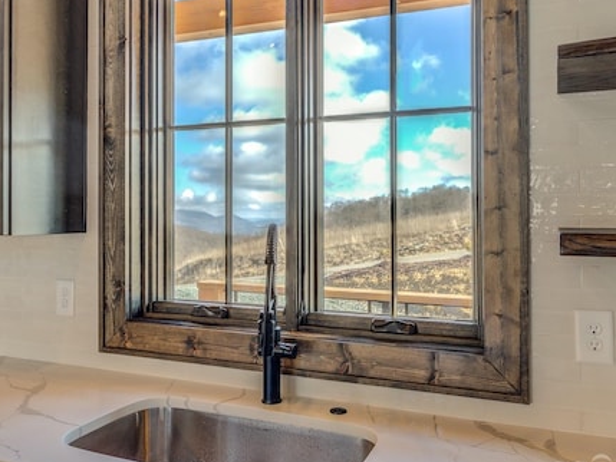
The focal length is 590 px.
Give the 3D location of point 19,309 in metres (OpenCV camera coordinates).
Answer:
(-0.97, 0.26, 2.06)

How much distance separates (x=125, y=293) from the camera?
188 centimetres

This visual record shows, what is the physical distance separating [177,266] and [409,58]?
0.99 m

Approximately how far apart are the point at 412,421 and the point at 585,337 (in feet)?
1.46

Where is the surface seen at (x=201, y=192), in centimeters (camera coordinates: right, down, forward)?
(-34, -12, 191)

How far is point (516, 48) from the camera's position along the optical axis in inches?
52.5

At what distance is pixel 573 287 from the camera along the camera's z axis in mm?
1312

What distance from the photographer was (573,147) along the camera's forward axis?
1299 mm

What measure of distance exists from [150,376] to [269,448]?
0.52 m

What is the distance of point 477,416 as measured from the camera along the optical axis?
140 cm

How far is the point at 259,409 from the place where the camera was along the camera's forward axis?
1.51 m

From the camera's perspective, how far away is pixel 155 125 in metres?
1.92

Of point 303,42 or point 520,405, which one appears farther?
point 303,42

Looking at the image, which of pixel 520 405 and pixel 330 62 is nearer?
pixel 520 405

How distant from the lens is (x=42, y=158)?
1.78 metres

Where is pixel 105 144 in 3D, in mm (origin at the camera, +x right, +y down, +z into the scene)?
(-635, -275, 1878)

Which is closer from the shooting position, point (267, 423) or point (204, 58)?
point (267, 423)

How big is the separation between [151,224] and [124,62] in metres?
0.52

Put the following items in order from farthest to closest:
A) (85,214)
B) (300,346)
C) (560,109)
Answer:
(85,214) → (300,346) → (560,109)

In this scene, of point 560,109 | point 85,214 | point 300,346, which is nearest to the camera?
point 560,109

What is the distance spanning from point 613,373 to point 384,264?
63cm

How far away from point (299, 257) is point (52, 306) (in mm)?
885

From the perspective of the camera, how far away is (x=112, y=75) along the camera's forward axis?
6.09 feet
